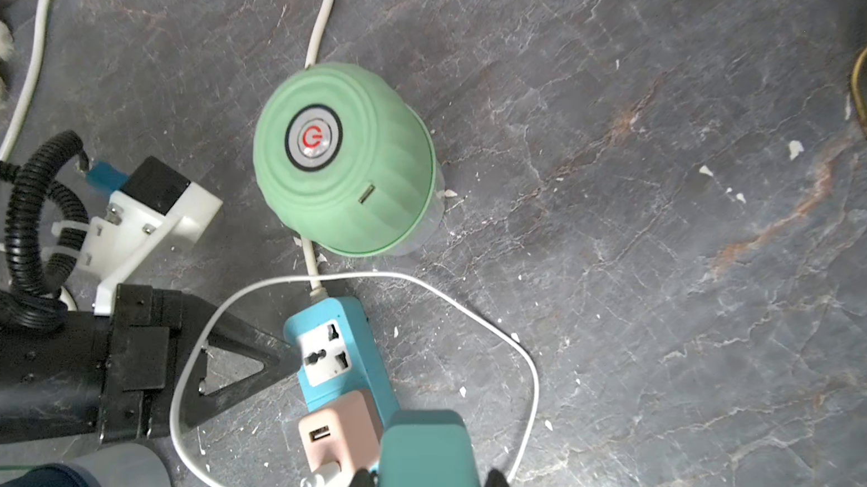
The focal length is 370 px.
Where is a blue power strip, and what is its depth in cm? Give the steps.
Position in the image: (369, 367)
Endpoints: (299, 381), (379, 352)
Size in the image = √((379 − 299)² + (381 − 352)²) = 85 px
Physical size ≈ 5.4 cm
Distance = focal length × physical size ÷ size in the image = 370 × 5.4 ÷ 85 = 23.5 cm
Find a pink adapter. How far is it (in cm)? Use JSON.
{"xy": [334, 431], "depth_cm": 20.6}
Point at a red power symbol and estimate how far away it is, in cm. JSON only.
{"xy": [312, 139], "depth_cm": 16.8}
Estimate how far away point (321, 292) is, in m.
0.28
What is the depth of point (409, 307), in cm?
27.0
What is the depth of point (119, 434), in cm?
16.4
